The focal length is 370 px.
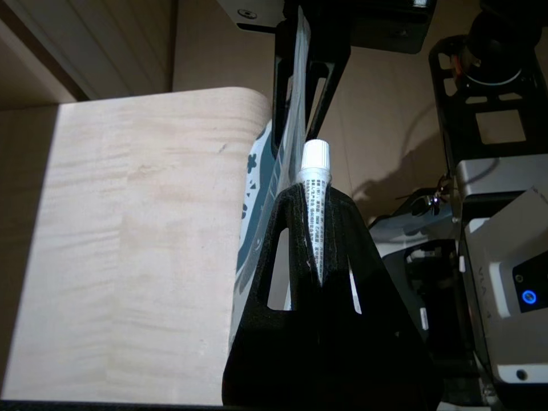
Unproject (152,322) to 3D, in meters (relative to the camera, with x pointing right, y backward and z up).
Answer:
(-0.095, -0.290, -0.092)

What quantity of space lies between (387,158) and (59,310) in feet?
3.490

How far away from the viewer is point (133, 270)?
308 millimetres

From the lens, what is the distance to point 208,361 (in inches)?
10.84

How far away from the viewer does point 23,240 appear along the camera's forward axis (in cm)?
32.8

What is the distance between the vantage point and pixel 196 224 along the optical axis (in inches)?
12.50

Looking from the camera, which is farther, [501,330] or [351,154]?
[351,154]

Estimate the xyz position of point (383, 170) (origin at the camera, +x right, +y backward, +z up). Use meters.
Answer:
(0.349, -1.171, 0.112)

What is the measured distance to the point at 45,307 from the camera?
0.304m

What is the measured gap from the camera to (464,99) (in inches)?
21.66

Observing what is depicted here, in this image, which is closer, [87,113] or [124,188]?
[124,188]

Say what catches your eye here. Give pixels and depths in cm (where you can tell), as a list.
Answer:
- tube (315, 188): 11.3 cm
- bag (257, 188)

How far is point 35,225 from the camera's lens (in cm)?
33.3

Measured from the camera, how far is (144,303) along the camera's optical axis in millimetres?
296

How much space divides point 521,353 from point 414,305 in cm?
42.9

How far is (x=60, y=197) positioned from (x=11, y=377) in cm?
15.1

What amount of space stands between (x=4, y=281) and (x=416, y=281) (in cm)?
73.9

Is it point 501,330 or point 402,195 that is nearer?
point 501,330
